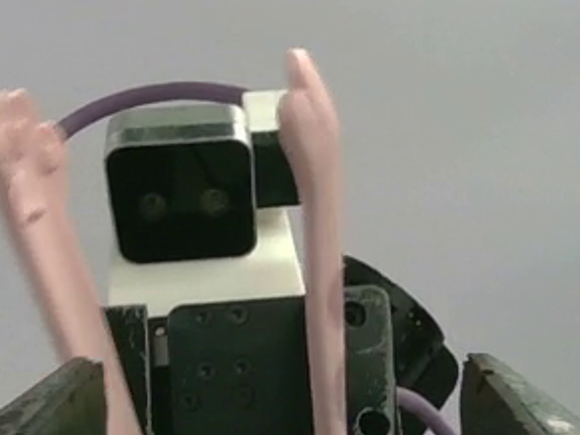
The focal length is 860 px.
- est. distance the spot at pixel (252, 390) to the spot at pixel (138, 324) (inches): 1.4
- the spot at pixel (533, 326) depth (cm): 75.7
